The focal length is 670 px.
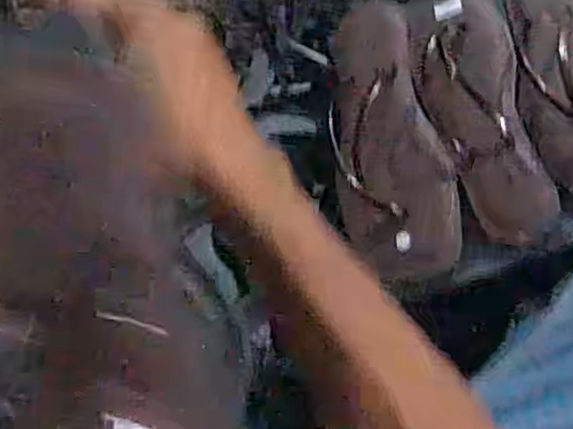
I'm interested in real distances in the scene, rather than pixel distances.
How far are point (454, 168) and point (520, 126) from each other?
0.061 meters

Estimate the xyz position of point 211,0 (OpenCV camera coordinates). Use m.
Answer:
(-0.071, -0.212, 0.668)

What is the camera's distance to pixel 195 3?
2.201ft

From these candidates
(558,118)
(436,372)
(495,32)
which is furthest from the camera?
(495,32)

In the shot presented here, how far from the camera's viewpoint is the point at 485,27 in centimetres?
54.1

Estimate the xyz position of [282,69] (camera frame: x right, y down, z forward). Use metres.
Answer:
(-0.002, -0.141, 0.653)

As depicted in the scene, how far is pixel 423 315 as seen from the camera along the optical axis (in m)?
0.500

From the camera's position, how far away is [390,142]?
0.549 m

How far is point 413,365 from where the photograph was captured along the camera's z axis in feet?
1.101

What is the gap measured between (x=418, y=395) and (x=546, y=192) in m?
0.226

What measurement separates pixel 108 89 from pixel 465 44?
31.9 centimetres

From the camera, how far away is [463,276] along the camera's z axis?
49.7cm

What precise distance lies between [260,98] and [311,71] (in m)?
0.056

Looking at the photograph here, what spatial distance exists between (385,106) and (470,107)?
73mm

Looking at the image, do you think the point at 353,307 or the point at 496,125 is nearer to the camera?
the point at 353,307

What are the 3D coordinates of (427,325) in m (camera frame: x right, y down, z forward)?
(0.106, 0.083, 0.497)

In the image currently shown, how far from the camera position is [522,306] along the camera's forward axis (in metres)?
0.470

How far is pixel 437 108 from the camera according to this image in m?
0.541

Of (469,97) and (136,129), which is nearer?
(136,129)

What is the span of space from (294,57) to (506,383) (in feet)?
1.193

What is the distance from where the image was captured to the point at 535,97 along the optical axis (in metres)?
0.499

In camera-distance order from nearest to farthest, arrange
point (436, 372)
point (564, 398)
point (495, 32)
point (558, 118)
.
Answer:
point (436, 372)
point (564, 398)
point (558, 118)
point (495, 32)
